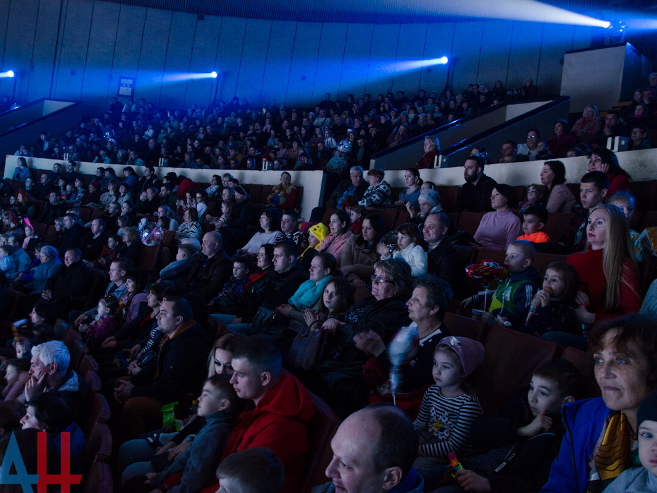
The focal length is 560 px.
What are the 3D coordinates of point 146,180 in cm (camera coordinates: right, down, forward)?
(-306, -112, 937)

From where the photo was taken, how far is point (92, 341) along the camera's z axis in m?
4.09

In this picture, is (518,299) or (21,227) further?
(21,227)

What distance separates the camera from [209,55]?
1569 cm

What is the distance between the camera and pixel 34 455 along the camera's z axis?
1.99 m

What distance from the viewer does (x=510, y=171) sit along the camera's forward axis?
5761mm

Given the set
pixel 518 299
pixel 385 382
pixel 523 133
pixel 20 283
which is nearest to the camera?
pixel 385 382

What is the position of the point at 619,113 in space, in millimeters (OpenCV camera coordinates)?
(3898, -1777, 7531)

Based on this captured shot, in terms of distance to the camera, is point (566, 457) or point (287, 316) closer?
point (566, 457)

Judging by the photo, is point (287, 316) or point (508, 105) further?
point (508, 105)

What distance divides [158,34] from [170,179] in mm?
8611

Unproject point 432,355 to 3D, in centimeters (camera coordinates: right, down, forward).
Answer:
(42, 44, 226)

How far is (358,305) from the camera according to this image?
2817 mm

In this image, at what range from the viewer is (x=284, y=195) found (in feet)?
24.1

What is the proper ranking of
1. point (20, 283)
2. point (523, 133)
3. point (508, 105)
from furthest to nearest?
point (508, 105)
point (523, 133)
point (20, 283)

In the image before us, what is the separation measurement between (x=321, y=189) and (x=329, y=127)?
3.87m

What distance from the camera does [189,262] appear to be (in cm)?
493

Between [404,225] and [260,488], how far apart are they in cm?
239

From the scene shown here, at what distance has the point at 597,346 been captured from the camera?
148 centimetres

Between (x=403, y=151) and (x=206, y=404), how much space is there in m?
6.34

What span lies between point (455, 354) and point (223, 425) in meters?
0.89

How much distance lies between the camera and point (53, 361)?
277 centimetres

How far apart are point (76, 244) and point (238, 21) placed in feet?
35.0
